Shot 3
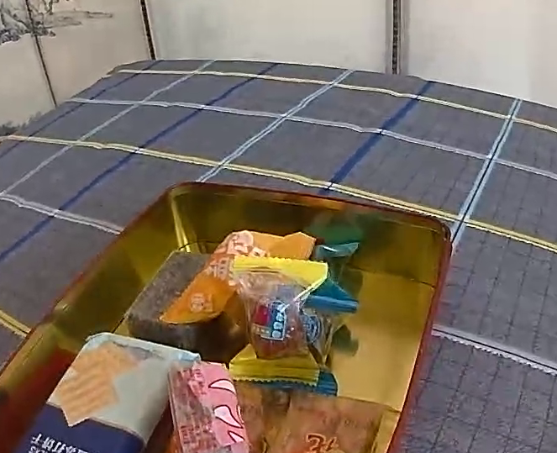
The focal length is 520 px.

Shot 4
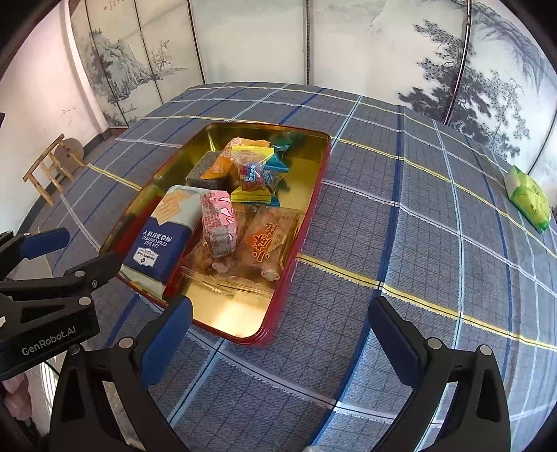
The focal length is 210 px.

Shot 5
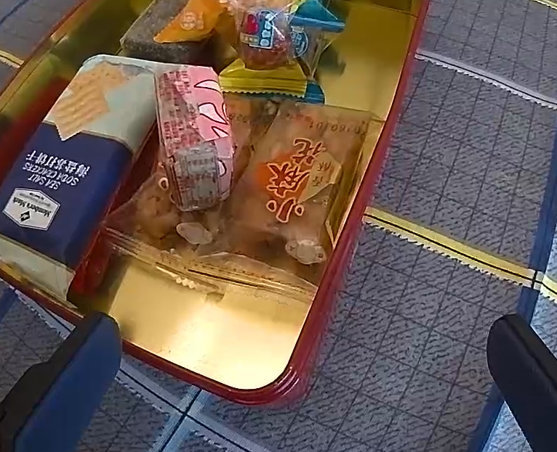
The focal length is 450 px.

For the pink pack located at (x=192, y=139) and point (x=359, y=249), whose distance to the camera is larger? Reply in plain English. When the pink pack located at (x=192, y=139) and point (x=359, y=249) are compared by camera distance, the farther is point (x=359, y=249).
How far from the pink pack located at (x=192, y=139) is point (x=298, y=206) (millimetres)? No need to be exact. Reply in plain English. The pink pack located at (x=192, y=139) lies at a distance from point (x=298, y=206) of about 46 mm.
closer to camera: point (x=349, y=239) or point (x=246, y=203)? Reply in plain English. Between point (x=349, y=239) and point (x=246, y=203), the one closer to the camera is point (x=349, y=239).
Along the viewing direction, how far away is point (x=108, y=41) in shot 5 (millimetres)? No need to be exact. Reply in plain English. The picture puts point (x=108, y=41) in shot 5 at a depth of 239 mm.
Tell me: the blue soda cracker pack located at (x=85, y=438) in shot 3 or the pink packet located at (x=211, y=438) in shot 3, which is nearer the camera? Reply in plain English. From the camera's viewpoint, the closer of the blue soda cracker pack located at (x=85, y=438) in shot 3 and the pink packet located at (x=211, y=438) in shot 3 is the pink packet.
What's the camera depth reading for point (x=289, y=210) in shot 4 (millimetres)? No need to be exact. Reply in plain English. The distance between the lens and point (x=289, y=210) in shot 4 is 205 mm.
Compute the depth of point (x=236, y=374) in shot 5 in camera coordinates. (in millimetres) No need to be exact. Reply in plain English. Measured from the camera, point (x=236, y=374) in shot 5 is 164 mm away.
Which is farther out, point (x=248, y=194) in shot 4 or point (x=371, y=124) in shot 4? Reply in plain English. Of the pair point (x=248, y=194) in shot 4 and point (x=371, y=124) in shot 4, the one farther out is point (x=371, y=124) in shot 4.
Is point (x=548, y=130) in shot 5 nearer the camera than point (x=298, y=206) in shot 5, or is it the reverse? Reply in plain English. Depth-wise, of point (x=548, y=130) in shot 5 and point (x=298, y=206) in shot 5, the nearer is point (x=298, y=206) in shot 5.
